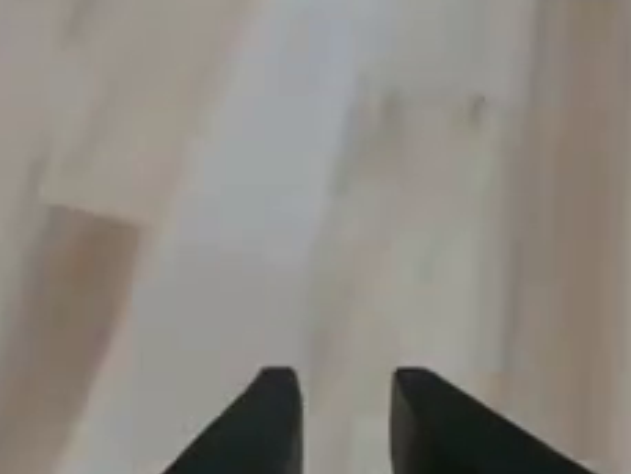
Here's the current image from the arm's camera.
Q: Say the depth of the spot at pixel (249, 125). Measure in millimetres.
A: The spot at pixel (249, 125) sits about 273 millimetres away.
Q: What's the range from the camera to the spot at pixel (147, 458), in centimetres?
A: Roughly 20.9 centimetres from the viewpoint.
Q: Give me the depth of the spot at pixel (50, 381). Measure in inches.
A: Approximately 8.6 inches.
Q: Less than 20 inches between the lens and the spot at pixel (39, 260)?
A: yes
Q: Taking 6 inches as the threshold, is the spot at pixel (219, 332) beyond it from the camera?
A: yes
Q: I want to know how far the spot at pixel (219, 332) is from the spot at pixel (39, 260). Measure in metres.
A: It's about 0.054 metres.
